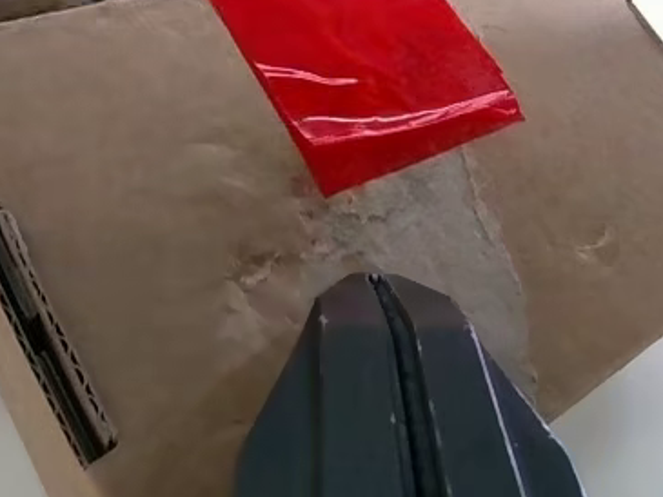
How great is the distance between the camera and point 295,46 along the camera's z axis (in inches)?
4.72

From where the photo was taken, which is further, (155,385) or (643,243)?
(643,243)

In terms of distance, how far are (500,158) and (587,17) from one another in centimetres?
4.9

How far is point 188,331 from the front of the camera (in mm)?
93

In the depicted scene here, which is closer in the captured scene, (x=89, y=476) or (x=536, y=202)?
(x=89, y=476)

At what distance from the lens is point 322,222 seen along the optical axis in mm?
108

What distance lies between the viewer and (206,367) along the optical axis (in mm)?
92

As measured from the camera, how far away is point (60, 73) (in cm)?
10.3

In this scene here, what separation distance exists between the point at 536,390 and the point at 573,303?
17 millimetres

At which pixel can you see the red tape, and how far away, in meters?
[356, 49], 0.125 meters

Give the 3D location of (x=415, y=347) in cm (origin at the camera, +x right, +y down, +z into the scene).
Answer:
(0.9, 1.0, 7.5)

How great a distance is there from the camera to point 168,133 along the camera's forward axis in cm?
10.5

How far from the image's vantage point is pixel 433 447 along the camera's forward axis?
6.3 centimetres

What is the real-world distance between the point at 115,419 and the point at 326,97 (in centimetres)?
6.1

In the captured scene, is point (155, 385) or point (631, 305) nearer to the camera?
point (155, 385)

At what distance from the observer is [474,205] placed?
0.392 ft

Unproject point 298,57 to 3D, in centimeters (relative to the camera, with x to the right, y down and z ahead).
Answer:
(-0.5, -3.2, 11.9)
